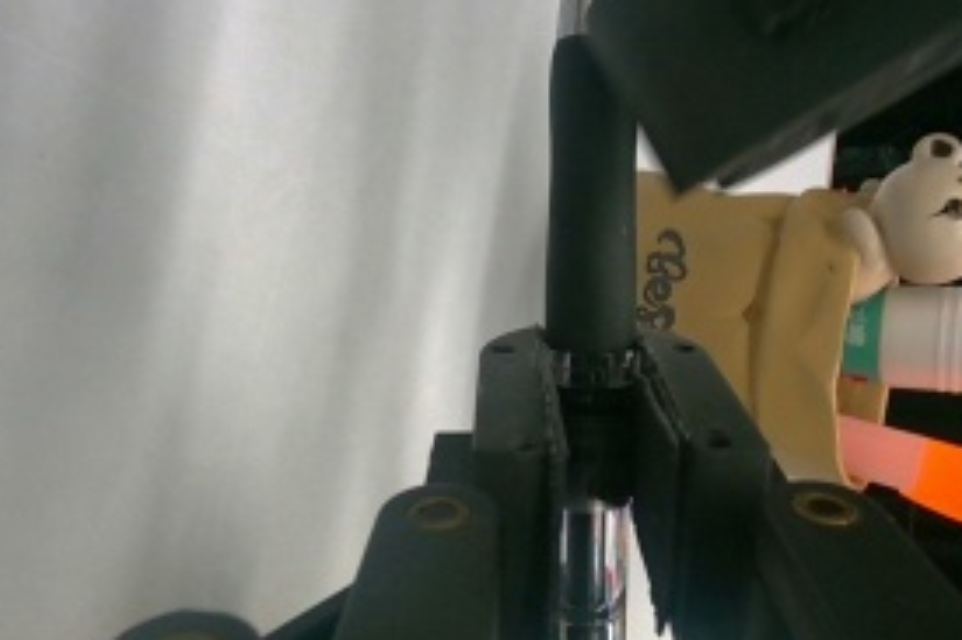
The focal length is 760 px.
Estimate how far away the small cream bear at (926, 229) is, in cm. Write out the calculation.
Real span ≈ 3.1 cm
Edge pixels: (913, 148), (935, 282)
Span in pixels = √((935 − 913)² + (282 − 148)²) = 136 px
Distance = focal length × real span ÷ span in pixels = 760 × 3.1 ÷ 136 = 17.3 cm
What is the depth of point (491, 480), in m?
0.072
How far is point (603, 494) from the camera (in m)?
0.090
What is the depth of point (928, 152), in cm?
17.2
